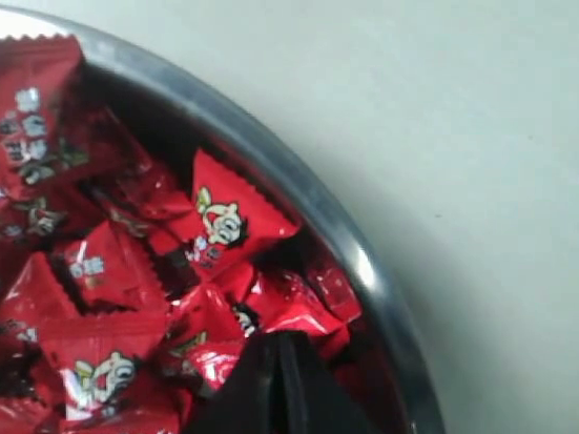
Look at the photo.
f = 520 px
[request] In gripper-forward terms, how far away is the candies located at column 105, row 305 from the tips, in metres? Number only.
[reply] 0.021
[request] In this wrist-cam shot, is the candies located at column 105, row 305 right of the fingers?
[reply] No.
